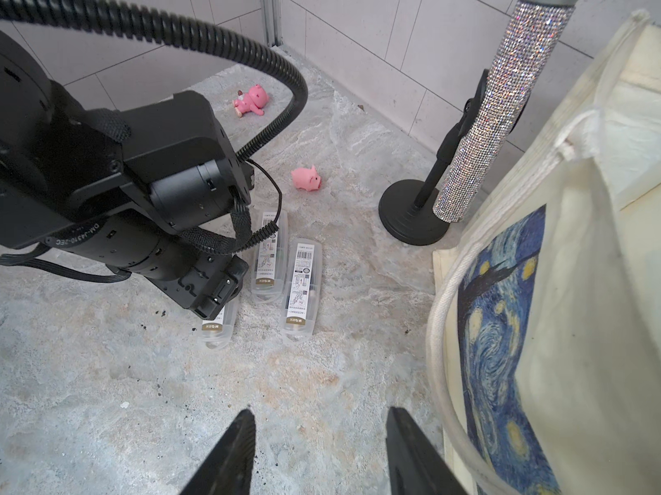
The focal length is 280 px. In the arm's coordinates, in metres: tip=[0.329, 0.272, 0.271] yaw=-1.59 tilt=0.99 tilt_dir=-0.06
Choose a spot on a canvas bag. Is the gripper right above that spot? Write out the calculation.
Canvas bag: pixel (624, 300)
Where the gripper would land: (307, 431)
Error right in the image ≈ 0.113 m
Error up in the image ≈ 0.039 m
Image right, in the arm's axes = (cos(yaw), sin(yaw)) = (cos(-1.59), sin(-1.59)) = (-0.019, -1.000)
Image up, in the arm's axes = (-sin(yaw), cos(yaw)) = (1.000, -0.019)
Move = error right × image right + error up × image up = 0.113 × (-0.019, -1.000) + 0.039 × (1.000, -0.019) = (0.037, -0.114) m
Target = tip + move = (0.329, 0.272) + (0.037, -0.114) = (0.366, 0.158) m
Distance to move = √(0.037² + (-0.114)²) = 0.120 m
Lined up (within 0.02 m)? 0.120 ≥ 0.02, so no
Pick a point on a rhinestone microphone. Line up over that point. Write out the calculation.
Rhinestone microphone: pixel (492, 108)
Where the gripper would land: (307, 431)
Error right in the image ≈ 0.149 m
Error up in the image ≈ 0.231 m
Image right, in the arm's axes = (cos(yaw), sin(yaw)) = (cos(-1.59), sin(-1.59)) = (-0.019, -1.000)
Image up, in the arm's axes = (-sin(yaw), cos(yaw)) = (1.000, -0.019)
Move = error right × image right + error up × image up = 0.149 × (-0.019, -1.000) + 0.231 × (1.000, -0.019) = (0.228, -0.153) m
Target = tip + move = (0.329, 0.272) + (0.228, -0.153) = (0.557, 0.119) m
Distance to move = √(0.228² + (-0.153)²) = 0.275 m
Lined up already (within 0.02 m)? 0.275 ≥ 0.02, so no
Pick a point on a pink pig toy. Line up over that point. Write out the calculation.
Pink pig toy: pixel (306, 178)
Where the gripper would land: (307, 431)
Error right in the image ≈ -0.016 m
Error up in the image ≈ 0.336 m
Image right, in the arm's axes = (cos(yaw), sin(yaw)) = (cos(-1.59), sin(-1.59)) = (-0.019, -1.000)
Image up, in the arm's axes = (-sin(yaw), cos(yaw)) = (1.000, -0.019)
Move = error right × image right + error up × image up = -0.016 × (-0.019, -1.000) + 0.336 × (1.000, -0.019) = (0.336, 0.010) m
Target = tip + move = (0.329, 0.272) + (0.336, 0.010) = (0.665, 0.282) m
Distance to move = √(0.336² + 0.010²) = 0.336 m
Lined up already (within 0.02 m)? 0.336 ≥ 0.02, so no
